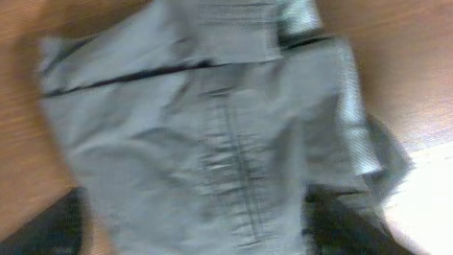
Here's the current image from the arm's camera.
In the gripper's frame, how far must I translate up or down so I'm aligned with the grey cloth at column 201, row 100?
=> down 7.5 cm
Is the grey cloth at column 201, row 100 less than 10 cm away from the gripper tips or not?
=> nope
